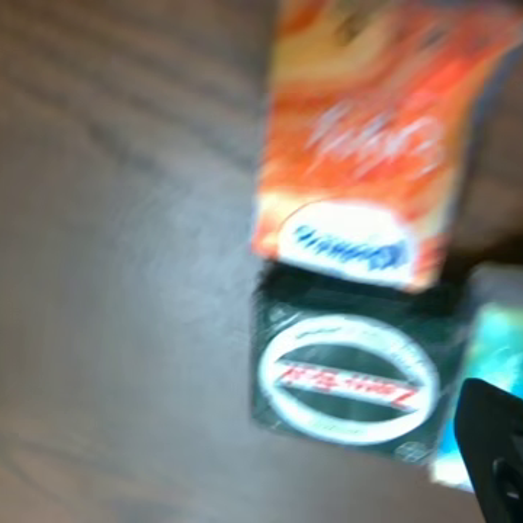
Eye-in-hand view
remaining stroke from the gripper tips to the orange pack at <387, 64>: 0.041 m
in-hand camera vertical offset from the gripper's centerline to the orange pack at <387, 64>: up by 0.067 m
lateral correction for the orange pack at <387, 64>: right by 0.041 m
